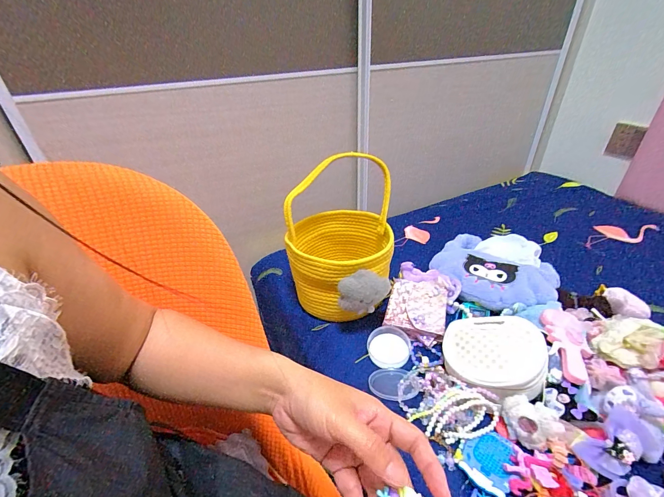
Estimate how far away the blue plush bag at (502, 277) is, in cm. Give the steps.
Edges: (429, 269), (553, 267)
Real size ~ 29.0 cm
Size in pixels = sqrt((553 - 429)**2 + (269 - 267)**2) = 124 px
Focal length ~ 320 px
Depth = focal length * real size / size in pixels = 320 * 29.0 / 124 = 74.8 cm
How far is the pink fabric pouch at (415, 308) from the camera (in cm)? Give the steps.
Edges: (387, 303), (446, 322)
Real size ~ 13.0 cm
Size in pixels = sqrt((446 - 387)**2 + (322 - 303)**2) = 62 px
Depth = focal length * real size / size in pixels = 320 * 13.0 / 62 = 67.1 cm
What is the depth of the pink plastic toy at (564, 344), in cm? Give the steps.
Edges: (557, 309), (582, 385)
Real size ~ 13.1 cm
Size in pixels = sqrt((582 - 557)**2 + (385 - 309)**2) = 80 px
Depth = focal length * real size / size in pixels = 320 * 13.1 / 80 = 52.4 cm
